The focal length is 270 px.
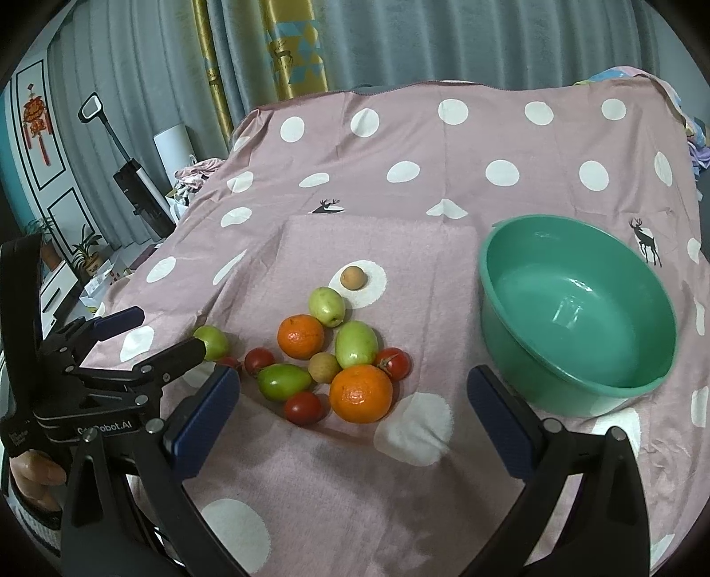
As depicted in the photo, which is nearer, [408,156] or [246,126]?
[408,156]

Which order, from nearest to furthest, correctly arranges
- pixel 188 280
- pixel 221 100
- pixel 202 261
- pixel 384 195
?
pixel 188 280
pixel 202 261
pixel 384 195
pixel 221 100

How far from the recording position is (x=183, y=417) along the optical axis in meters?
0.066

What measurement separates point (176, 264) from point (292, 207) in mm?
246

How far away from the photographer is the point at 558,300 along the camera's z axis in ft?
0.773

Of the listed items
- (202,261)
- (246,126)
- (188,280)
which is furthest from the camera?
(246,126)

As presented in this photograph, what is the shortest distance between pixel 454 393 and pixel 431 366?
0.037 metres

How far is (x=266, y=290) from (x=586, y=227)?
0.384 m

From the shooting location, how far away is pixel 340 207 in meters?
0.457

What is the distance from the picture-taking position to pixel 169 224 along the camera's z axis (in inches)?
48.29

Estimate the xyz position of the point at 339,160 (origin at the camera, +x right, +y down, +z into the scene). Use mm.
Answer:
(-41, -301, 584)

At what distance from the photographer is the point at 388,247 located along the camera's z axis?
332mm

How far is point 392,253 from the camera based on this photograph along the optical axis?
0.327m

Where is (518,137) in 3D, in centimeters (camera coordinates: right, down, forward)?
(33.1, -31.2, 42.3)

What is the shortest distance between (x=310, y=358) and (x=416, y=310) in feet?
0.356

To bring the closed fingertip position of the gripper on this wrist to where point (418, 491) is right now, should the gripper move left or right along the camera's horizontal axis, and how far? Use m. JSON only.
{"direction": "right", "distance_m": 0.036}

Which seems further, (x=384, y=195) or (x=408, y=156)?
(x=408, y=156)

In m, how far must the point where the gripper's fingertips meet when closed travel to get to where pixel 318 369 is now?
0.096

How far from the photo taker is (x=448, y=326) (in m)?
0.220

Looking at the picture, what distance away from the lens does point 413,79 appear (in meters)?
0.740

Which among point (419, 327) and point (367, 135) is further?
point (367, 135)

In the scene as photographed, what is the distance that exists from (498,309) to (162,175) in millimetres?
1722

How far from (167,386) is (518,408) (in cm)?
28.3

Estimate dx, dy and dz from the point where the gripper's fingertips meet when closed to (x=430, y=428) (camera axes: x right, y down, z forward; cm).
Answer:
(4.6, 5.2, 2.6)

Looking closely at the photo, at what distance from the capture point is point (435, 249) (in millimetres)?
311

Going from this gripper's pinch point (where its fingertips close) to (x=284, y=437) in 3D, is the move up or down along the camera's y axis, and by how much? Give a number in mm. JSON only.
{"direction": "down", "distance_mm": 66}

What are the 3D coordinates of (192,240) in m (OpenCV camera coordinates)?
(-0.326, -0.099, 0.466)
